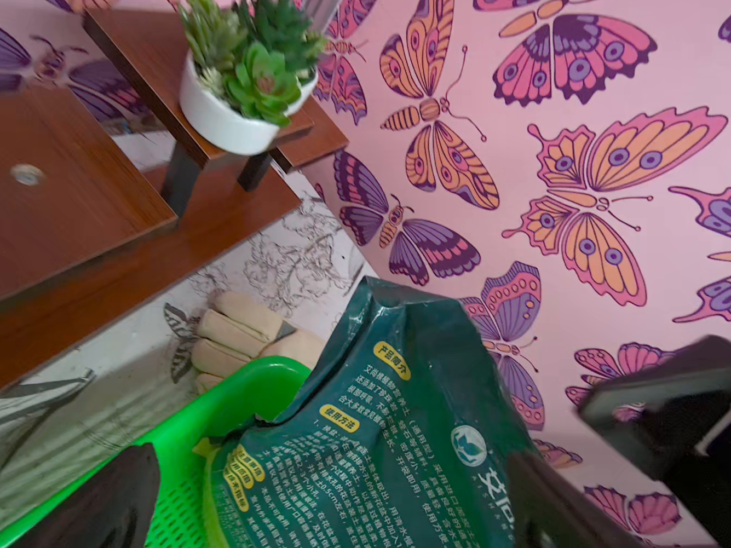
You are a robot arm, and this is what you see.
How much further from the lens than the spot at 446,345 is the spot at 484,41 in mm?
Approx. 322 millimetres
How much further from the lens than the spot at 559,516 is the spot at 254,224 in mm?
Approx. 469 millimetres
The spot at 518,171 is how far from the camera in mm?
Approx. 554 millimetres
